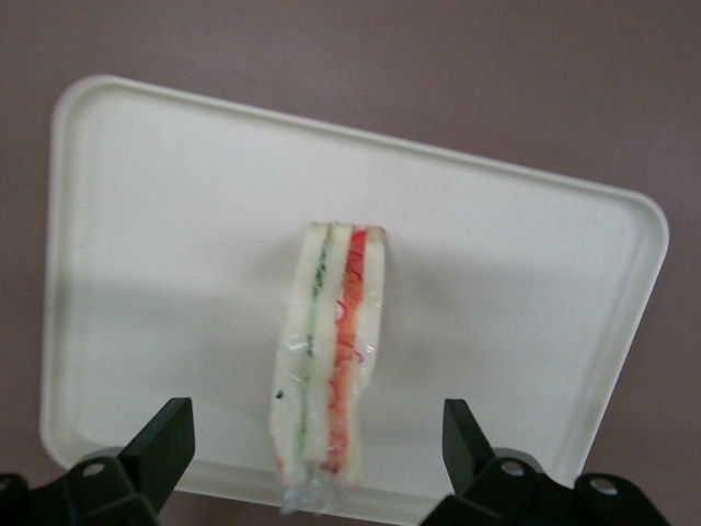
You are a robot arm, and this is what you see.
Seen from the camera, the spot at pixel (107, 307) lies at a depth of 28 centimetres.
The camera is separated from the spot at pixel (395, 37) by 25 centimetres.
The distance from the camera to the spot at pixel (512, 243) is 27 centimetres.
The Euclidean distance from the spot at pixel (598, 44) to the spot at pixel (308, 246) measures 21 centimetres.
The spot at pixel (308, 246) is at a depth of 25 centimetres.
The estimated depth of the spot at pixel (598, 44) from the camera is 25 centimetres.
